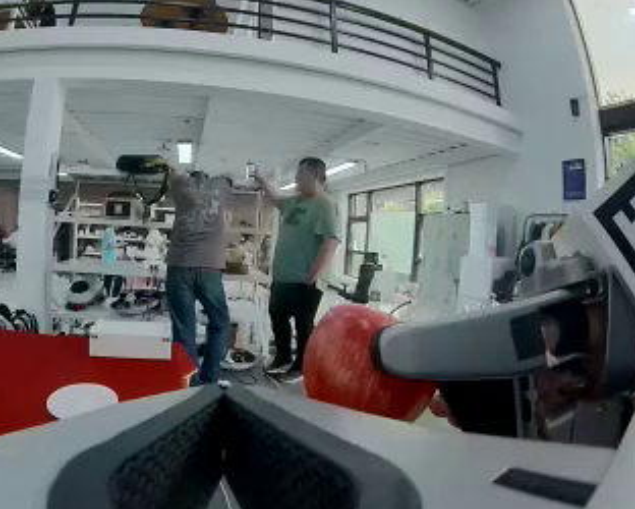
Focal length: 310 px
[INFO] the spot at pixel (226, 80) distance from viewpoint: 2.32 m
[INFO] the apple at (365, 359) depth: 0.17 m
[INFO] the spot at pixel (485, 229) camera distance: 4.09 m
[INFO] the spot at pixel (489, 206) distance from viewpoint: 4.10 m
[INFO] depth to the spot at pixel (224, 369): 2.28 m
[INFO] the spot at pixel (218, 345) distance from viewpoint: 1.90 m
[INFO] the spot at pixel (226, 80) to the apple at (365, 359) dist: 2.76 m
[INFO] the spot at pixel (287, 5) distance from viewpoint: 2.73 m
